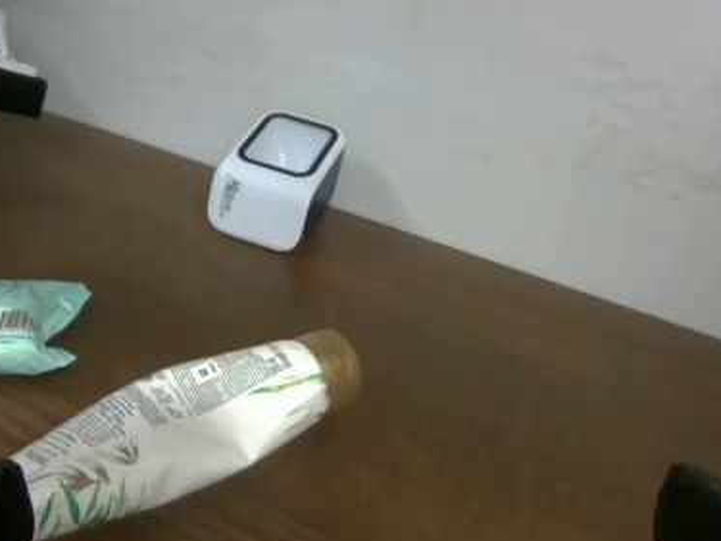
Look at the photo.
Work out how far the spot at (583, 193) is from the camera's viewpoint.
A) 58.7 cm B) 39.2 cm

A)

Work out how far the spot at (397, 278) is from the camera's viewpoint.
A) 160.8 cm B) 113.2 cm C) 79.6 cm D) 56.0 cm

D)

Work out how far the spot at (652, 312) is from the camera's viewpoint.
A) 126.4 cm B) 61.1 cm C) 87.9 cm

B)

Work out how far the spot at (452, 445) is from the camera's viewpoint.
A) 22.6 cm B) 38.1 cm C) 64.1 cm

B)

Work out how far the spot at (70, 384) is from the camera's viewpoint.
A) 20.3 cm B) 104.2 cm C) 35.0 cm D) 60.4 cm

C)

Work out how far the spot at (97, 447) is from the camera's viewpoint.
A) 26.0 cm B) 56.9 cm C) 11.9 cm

A)

